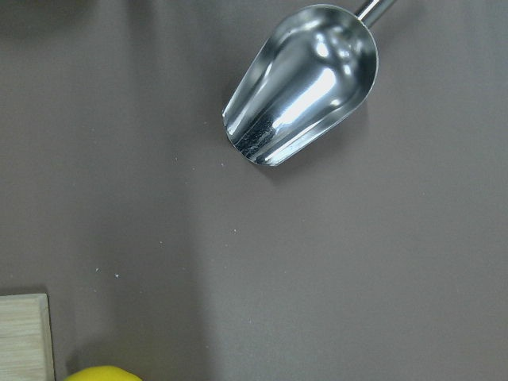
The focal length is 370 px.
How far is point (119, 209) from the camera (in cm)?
34.7
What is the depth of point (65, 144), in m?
0.35
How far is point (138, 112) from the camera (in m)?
0.35
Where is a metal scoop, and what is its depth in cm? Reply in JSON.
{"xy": [313, 73], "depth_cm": 32.0}
